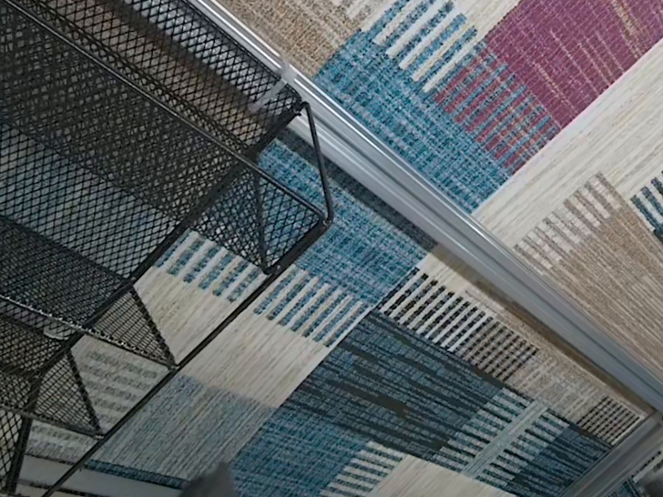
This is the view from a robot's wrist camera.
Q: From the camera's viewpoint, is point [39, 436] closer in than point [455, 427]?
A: yes
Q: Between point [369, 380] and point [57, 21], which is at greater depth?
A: point [369, 380]
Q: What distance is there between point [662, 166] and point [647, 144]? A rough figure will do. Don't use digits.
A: four centimetres
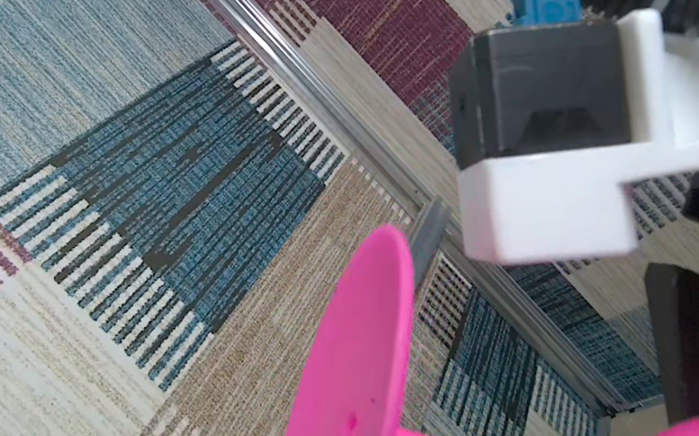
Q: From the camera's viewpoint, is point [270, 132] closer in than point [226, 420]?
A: no
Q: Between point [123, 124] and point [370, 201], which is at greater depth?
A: point [370, 201]
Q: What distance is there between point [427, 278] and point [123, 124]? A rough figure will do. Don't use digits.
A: forty-three centimetres
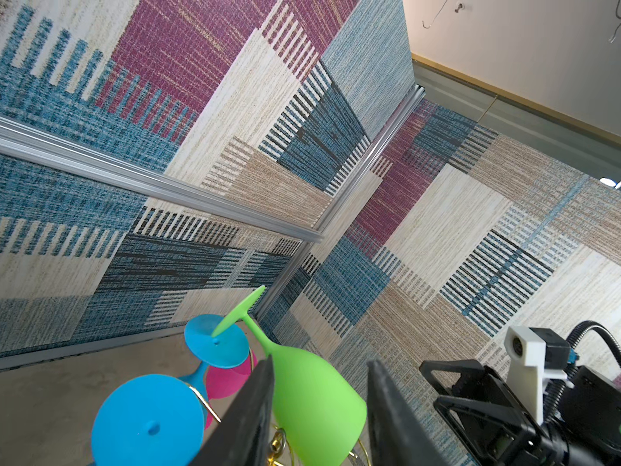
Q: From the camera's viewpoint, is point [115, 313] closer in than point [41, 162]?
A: no
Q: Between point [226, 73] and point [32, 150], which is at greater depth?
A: point [226, 73]
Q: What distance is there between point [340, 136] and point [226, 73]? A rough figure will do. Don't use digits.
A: thirty-seven centimetres
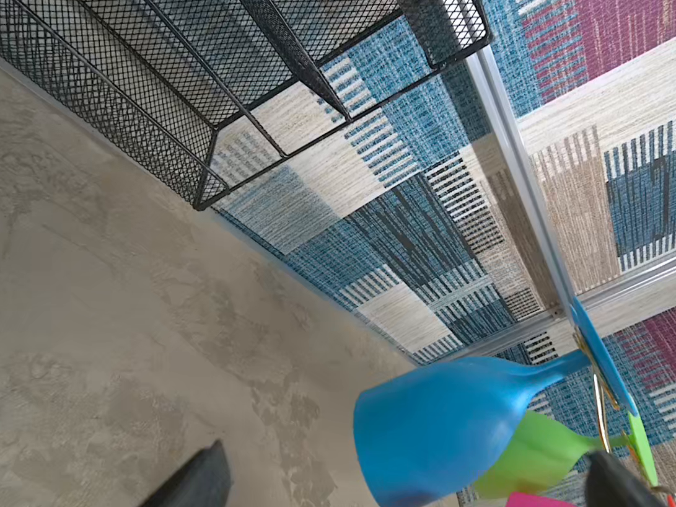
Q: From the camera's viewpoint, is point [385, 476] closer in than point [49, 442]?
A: yes
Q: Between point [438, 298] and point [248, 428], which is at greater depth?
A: point [438, 298]
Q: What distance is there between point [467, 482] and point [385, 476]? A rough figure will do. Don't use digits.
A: six centimetres
